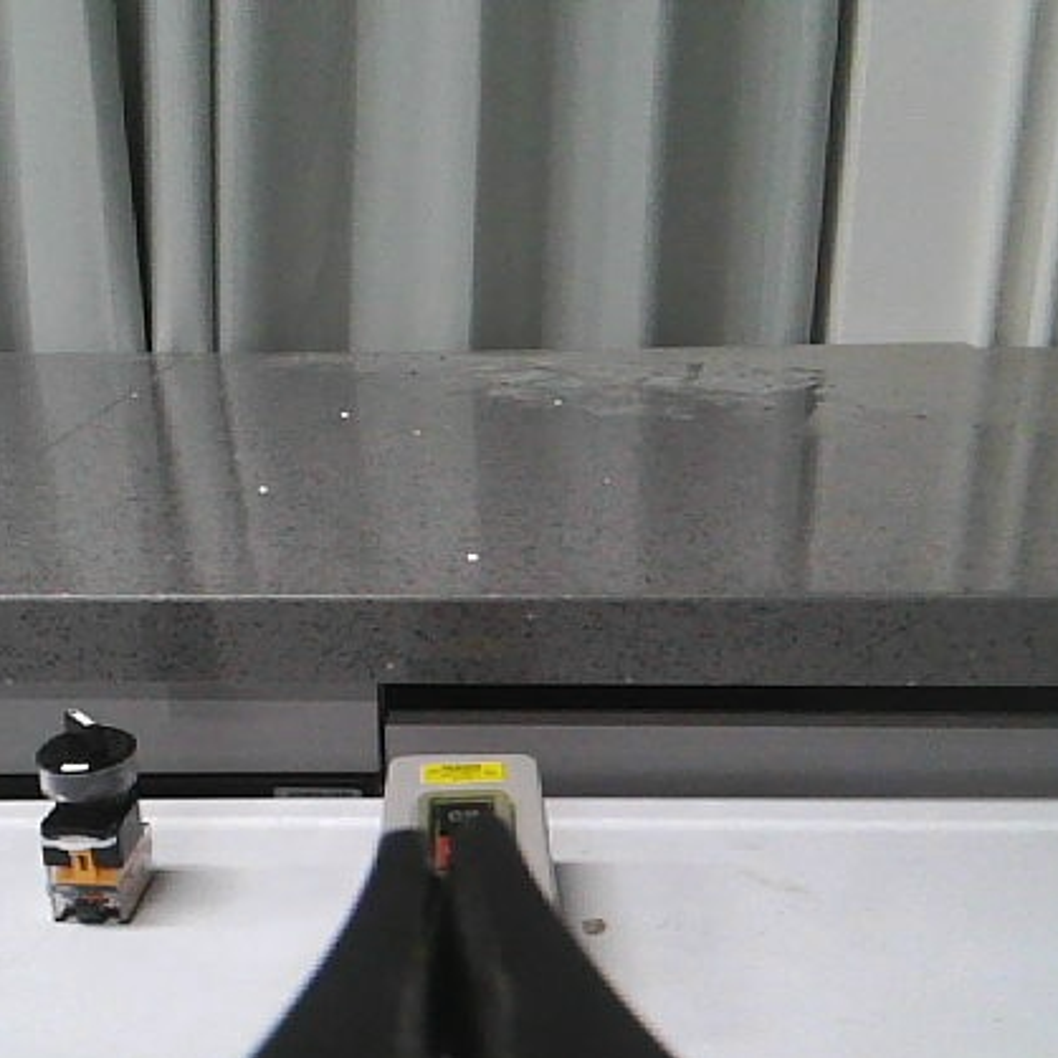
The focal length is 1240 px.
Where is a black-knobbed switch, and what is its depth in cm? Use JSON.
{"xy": [92, 816], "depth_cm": 44.4}
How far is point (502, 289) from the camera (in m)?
1.134
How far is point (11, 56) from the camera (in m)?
1.033
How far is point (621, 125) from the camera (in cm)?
106.8
